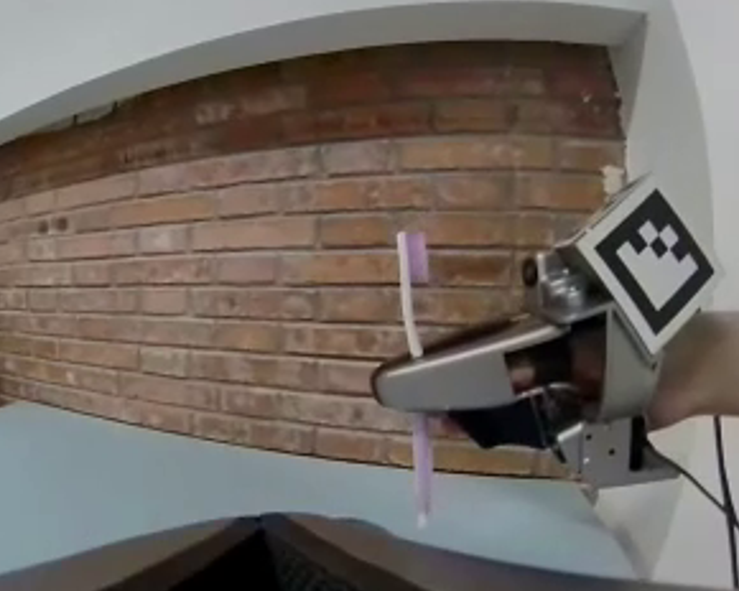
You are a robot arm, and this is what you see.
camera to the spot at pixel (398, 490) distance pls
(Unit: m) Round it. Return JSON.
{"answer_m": 0.54}
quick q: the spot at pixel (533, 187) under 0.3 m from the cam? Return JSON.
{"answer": false}
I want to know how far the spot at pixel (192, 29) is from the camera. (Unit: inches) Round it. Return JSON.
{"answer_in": 19}
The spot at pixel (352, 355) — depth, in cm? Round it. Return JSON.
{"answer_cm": 61}
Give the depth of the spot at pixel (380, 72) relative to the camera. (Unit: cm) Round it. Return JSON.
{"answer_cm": 59}
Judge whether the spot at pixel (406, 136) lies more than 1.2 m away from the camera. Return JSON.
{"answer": false}
